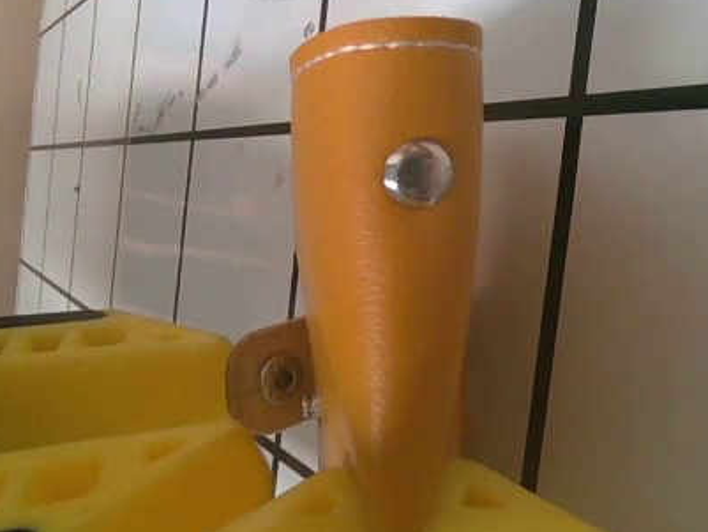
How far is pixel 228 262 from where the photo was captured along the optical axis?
256 mm

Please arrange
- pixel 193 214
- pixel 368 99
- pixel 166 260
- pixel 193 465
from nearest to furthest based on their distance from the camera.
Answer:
pixel 368 99 → pixel 193 465 → pixel 193 214 → pixel 166 260

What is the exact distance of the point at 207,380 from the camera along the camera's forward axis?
5.68 inches

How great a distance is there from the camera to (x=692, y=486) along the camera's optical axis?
10.6 cm

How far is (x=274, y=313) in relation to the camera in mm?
224

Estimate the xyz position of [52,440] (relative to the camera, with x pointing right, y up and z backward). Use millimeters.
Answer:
(-60, -35, -141)

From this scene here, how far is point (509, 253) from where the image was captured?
0.140 metres

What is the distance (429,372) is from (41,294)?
54.2 centimetres

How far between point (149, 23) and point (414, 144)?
12.75 inches

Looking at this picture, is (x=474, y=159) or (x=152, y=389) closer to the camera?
(x=474, y=159)

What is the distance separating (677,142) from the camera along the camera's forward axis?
0.361ft

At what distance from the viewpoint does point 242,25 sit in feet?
0.841

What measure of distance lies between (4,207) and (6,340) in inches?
22.39

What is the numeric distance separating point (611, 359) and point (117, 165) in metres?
0.329

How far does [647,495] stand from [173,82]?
0.271 metres

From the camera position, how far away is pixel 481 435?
144 millimetres

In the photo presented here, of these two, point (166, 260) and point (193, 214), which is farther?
point (166, 260)

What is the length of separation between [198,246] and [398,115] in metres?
0.224

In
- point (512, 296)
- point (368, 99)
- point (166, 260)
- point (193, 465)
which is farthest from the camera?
point (166, 260)

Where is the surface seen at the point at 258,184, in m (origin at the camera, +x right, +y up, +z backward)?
(-0.032, 0.028, -0.238)

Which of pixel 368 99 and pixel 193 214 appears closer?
pixel 368 99

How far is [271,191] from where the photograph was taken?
0.230 metres

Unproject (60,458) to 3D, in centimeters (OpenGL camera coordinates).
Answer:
(-4.3, -2.8, -10.5)
